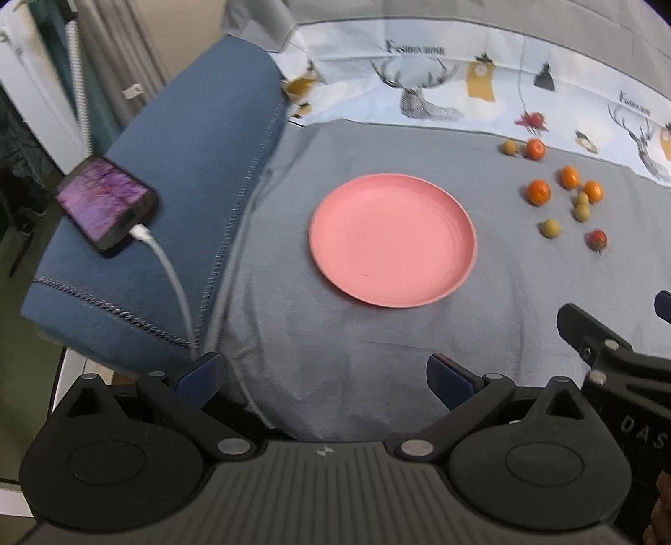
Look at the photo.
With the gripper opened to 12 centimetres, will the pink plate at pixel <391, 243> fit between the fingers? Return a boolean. false
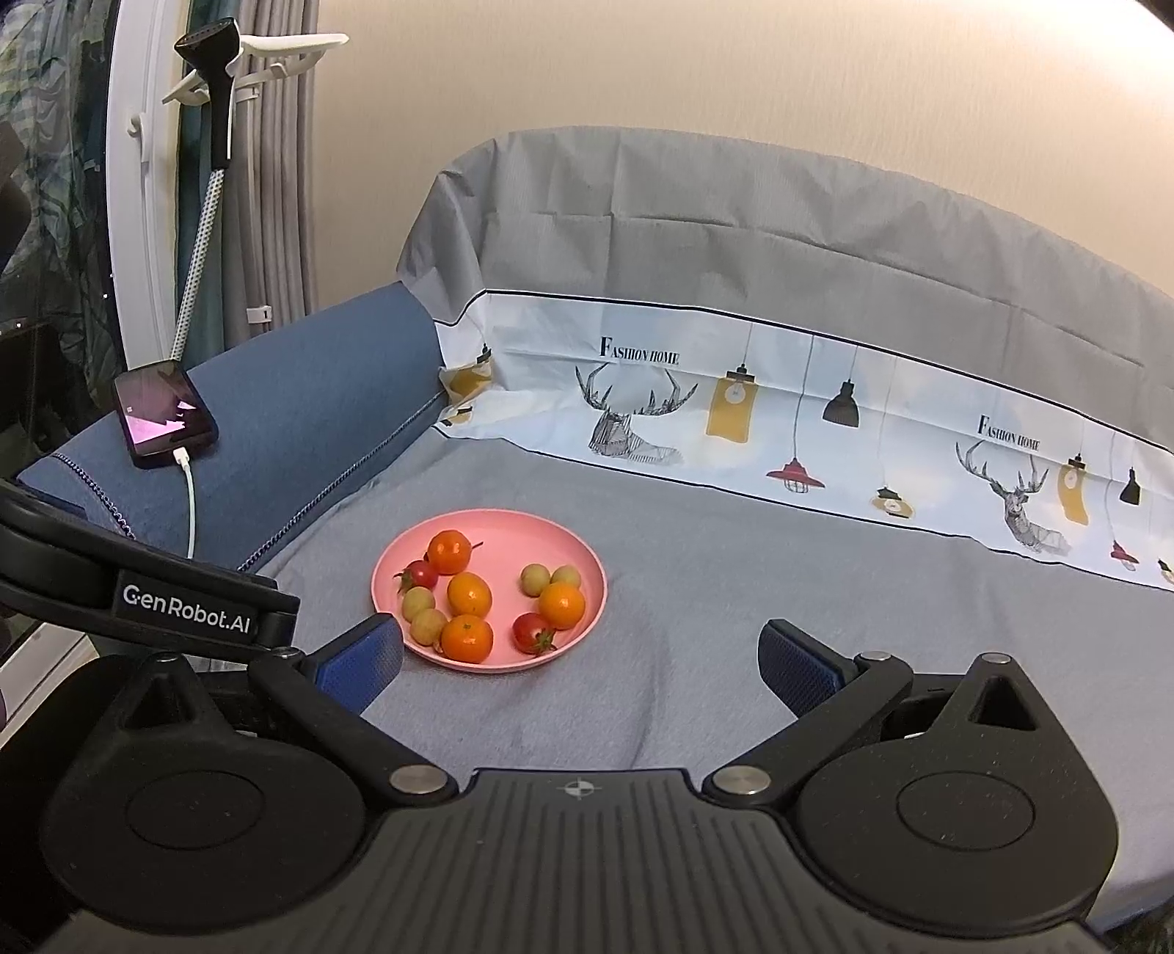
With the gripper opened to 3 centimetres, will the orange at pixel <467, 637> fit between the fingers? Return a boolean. false
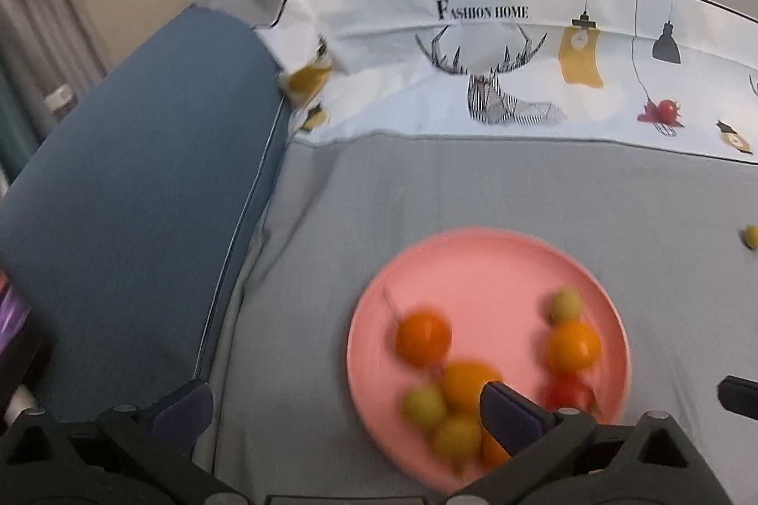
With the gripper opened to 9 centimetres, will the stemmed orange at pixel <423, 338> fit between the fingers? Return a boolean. true
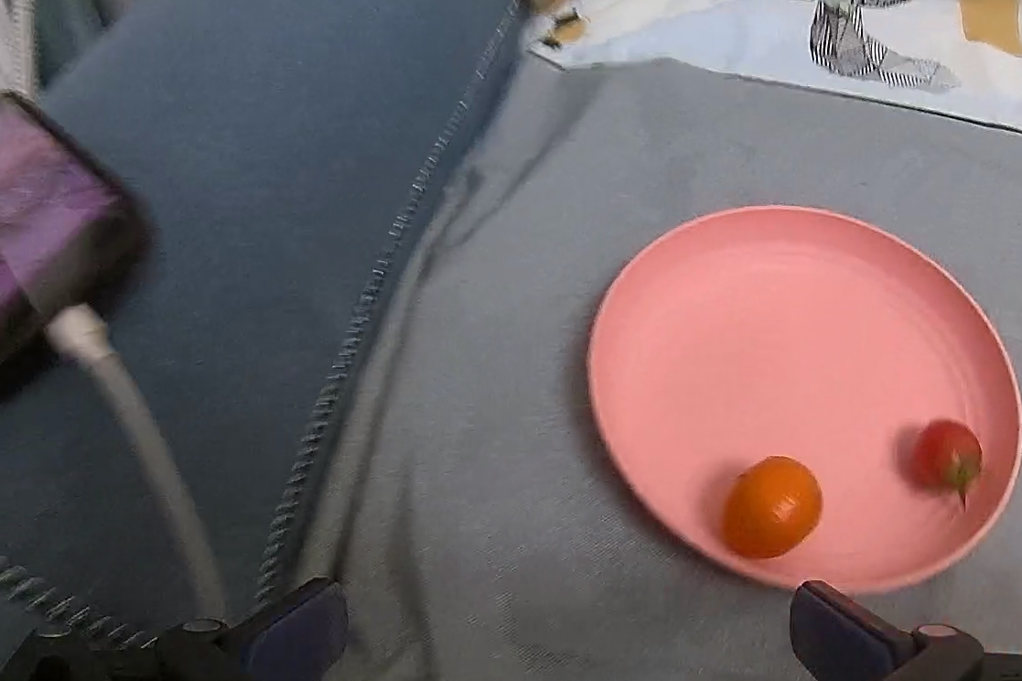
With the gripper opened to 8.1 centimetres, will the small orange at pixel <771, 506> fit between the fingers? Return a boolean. true
